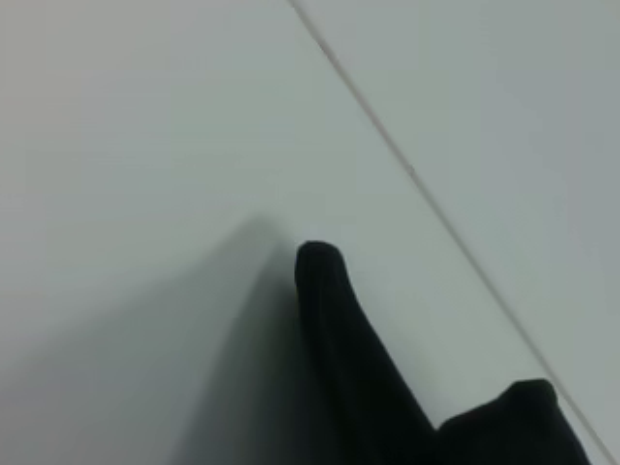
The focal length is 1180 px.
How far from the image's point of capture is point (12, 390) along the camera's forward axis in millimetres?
232

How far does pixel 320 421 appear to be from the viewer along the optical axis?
30.8cm

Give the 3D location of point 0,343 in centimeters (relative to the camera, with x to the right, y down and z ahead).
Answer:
(-6.2, 2.2, 23.5)

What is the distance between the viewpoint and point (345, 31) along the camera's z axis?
0.406m

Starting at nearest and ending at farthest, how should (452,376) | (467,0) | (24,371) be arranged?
(24,371) → (452,376) → (467,0)

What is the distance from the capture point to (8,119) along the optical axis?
0.863ft

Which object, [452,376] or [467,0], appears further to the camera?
[467,0]

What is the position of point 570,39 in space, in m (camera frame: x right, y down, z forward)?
(0.127, -0.094, 0.587)

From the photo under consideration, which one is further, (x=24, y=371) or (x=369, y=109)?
(x=369, y=109)

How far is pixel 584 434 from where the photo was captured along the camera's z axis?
16.81 inches

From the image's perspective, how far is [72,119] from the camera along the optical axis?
28.0 centimetres

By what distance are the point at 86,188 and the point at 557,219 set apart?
263mm

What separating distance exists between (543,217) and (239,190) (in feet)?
0.630

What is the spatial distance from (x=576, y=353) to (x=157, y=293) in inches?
8.74

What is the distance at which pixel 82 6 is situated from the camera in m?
0.301

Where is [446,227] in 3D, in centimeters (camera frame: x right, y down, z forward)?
(4.7, -0.2, 41.1)

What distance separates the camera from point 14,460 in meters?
0.225

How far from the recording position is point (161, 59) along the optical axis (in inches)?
12.52

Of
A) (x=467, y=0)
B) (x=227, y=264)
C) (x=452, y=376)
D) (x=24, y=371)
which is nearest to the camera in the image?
(x=24, y=371)

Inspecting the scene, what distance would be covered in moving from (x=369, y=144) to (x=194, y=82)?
83 millimetres

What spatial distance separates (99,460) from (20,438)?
2.0 cm

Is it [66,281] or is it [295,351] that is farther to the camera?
[295,351]

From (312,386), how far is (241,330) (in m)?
0.027
